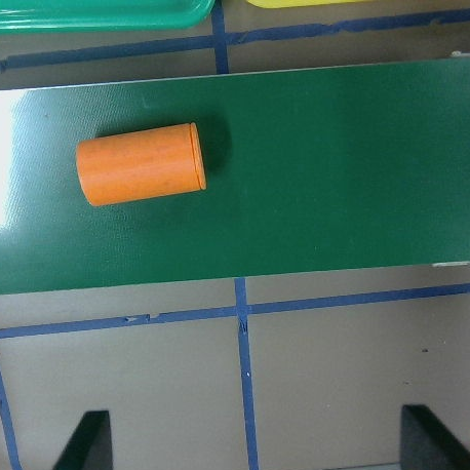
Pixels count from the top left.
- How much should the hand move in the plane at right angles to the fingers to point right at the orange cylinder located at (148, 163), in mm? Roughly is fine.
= left by 58; up by 95
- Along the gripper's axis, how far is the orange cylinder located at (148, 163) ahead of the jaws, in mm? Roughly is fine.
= 167
